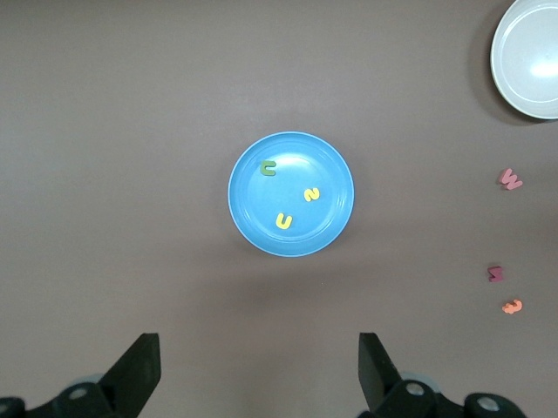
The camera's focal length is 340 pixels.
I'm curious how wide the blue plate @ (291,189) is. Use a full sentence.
The blue plate @ (291,189) is approximately 0.195 metres in width.

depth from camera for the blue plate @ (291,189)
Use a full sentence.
The estimated depth of the blue plate @ (291,189) from the camera is 0.546 metres.

